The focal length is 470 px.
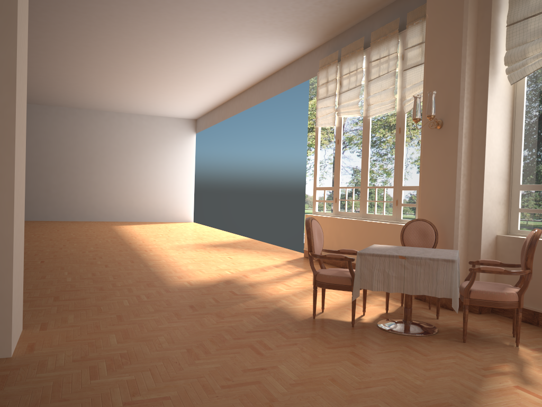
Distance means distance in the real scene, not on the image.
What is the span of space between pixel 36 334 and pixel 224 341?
1.45 m

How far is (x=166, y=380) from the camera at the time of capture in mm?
2797

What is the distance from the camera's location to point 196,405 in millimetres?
2480

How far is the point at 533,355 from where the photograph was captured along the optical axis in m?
3.49

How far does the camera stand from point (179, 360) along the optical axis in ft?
10.3

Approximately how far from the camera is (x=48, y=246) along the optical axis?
9.11 metres

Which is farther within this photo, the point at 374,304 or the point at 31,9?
the point at 31,9

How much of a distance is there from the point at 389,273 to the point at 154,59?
8.18 m

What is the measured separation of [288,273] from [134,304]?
2705 millimetres

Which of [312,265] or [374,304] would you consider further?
[374,304]

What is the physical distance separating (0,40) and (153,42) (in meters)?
6.43

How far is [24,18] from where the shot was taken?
3.38 m

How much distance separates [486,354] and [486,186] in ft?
6.16

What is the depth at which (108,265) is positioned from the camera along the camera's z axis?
7022 mm

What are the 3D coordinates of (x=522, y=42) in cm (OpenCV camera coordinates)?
(239, -159, 446)

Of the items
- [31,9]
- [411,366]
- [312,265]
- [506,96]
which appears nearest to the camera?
[411,366]

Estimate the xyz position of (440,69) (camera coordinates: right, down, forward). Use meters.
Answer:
(1.83, -1.51, 5.07)

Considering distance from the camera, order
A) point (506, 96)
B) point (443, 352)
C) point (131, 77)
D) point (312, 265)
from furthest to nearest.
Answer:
1. point (131, 77)
2. point (506, 96)
3. point (312, 265)
4. point (443, 352)

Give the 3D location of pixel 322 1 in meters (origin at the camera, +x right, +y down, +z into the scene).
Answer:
(0.75, -3.05, 6.91)

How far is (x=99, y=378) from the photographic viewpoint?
110 inches

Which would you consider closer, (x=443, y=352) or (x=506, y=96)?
(x=443, y=352)

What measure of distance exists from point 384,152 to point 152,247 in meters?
5.09

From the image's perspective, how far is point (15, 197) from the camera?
3106 mm
